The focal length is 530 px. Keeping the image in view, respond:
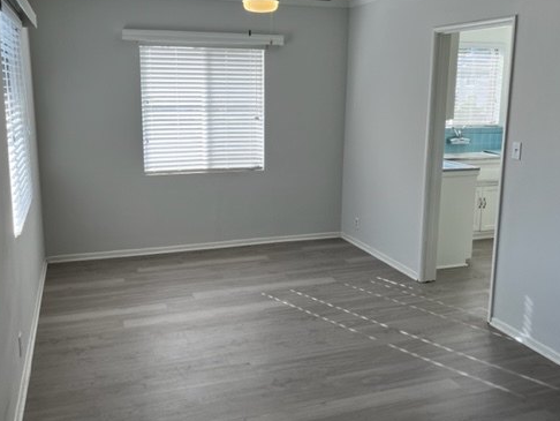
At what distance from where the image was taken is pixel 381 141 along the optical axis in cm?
512

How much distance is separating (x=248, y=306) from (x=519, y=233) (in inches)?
80.1

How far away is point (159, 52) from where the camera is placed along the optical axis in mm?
4966

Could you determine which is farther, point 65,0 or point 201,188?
point 201,188

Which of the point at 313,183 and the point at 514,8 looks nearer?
the point at 514,8

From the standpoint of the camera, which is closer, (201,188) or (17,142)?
(17,142)

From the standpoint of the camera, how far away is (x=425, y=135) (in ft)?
14.5

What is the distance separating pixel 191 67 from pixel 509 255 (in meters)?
3.32

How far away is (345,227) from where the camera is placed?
19.6 feet

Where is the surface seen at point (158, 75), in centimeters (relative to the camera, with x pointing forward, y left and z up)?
(501, 117, 130)

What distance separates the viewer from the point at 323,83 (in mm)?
5583

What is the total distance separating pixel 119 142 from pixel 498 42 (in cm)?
453

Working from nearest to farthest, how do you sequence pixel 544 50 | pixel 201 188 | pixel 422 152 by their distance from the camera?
pixel 544 50 < pixel 422 152 < pixel 201 188

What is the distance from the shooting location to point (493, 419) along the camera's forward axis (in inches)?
110

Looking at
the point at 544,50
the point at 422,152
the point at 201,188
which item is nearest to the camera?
the point at 544,50

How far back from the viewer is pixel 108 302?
4181 mm

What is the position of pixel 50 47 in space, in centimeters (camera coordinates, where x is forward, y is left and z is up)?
(461, 204, 144)

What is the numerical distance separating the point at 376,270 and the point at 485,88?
2909 millimetres

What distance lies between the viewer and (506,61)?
20.7ft

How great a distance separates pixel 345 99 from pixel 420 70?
53.2 inches

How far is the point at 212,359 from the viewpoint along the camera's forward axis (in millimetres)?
3354

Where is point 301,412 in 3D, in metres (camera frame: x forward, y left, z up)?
(2.84, -0.11, -1.06)

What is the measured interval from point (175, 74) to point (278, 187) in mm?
1590
